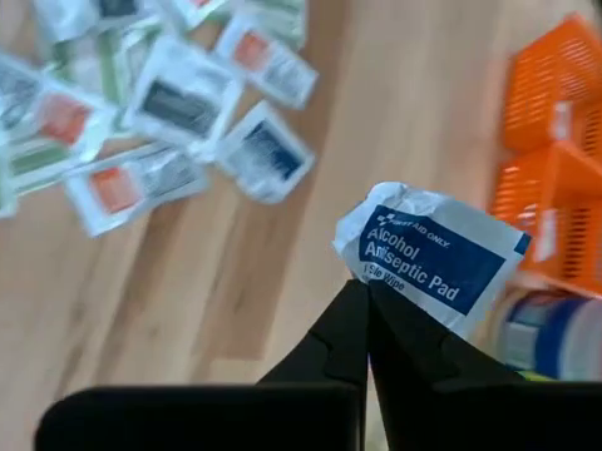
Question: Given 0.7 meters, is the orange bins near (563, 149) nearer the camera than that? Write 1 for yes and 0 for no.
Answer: 1

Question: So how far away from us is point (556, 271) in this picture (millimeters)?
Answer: Close to 405 millimeters.

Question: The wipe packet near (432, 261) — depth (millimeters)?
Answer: 105 millimeters, roughly.

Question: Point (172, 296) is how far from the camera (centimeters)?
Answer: It's about 22.7 centimeters away.

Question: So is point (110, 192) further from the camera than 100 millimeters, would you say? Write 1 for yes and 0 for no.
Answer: 1

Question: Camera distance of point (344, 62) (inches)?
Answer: It's about 10.9 inches away.

